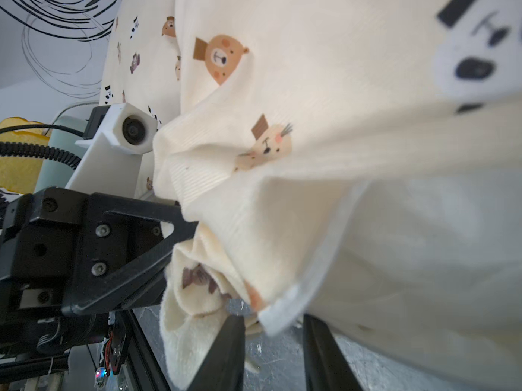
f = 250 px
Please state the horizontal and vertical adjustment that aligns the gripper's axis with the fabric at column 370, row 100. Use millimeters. right 28, then up 75
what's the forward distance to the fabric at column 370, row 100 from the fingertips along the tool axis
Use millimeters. 15
